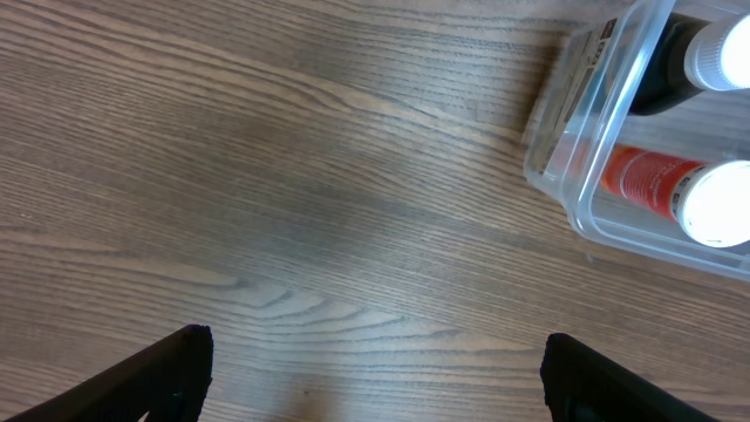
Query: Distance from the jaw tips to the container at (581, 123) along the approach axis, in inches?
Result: 5.0 in
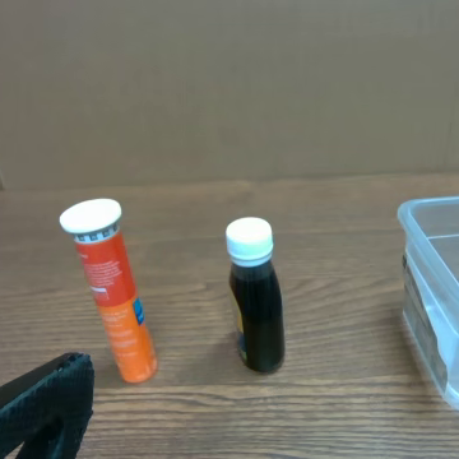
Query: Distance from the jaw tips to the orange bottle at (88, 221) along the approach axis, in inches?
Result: 5.7 in
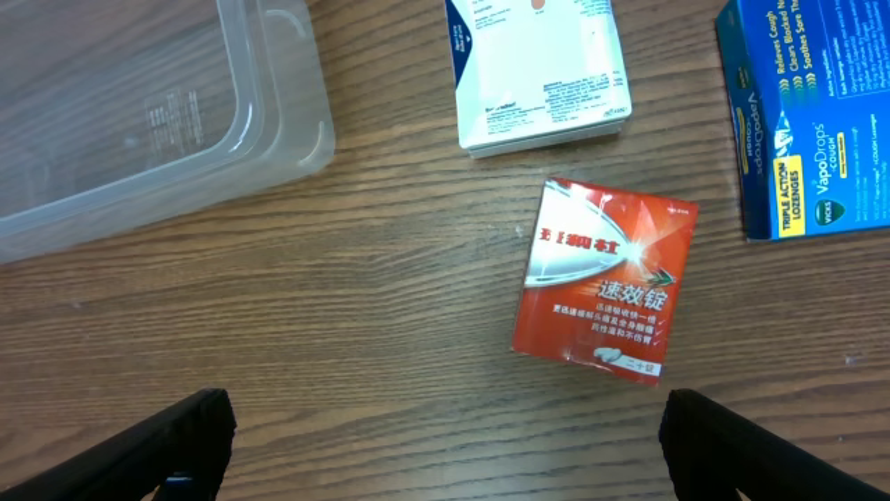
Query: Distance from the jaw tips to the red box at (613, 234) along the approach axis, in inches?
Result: 4.8 in
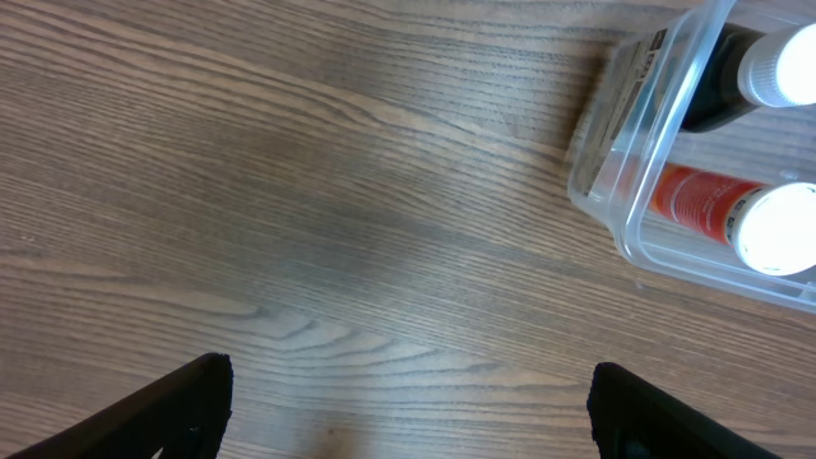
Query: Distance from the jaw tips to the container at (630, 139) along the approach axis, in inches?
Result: 5.0 in
